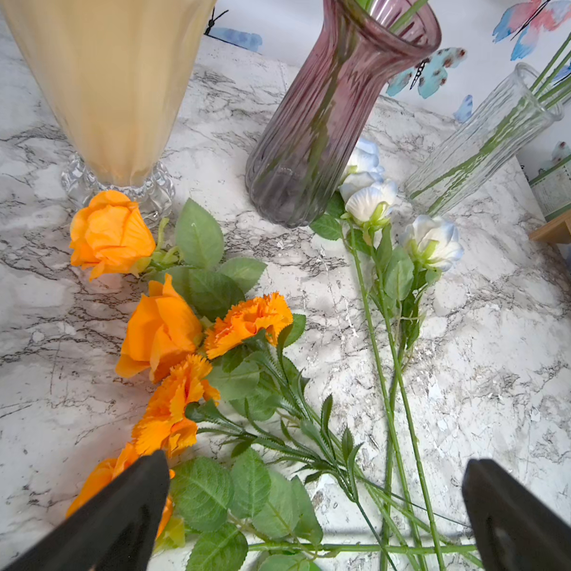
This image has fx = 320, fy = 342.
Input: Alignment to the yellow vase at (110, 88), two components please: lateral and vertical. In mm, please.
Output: Left 115 millimeters; up 102 millimeters.
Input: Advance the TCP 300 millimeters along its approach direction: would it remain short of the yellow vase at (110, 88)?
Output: No.
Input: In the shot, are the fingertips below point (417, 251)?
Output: Yes.
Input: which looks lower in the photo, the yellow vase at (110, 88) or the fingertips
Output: The fingertips.
